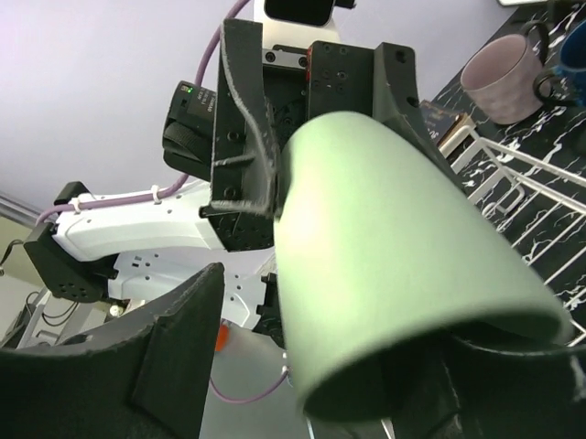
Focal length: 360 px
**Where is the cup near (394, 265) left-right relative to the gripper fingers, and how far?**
2.4cm right to line up with the cup near (394, 265).

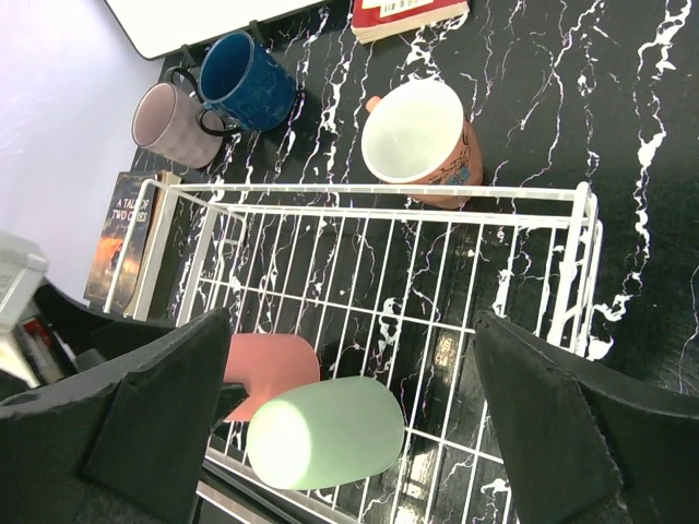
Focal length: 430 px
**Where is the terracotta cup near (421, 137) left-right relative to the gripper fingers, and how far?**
5.5cm right to line up with the terracotta cup near (421, 137).

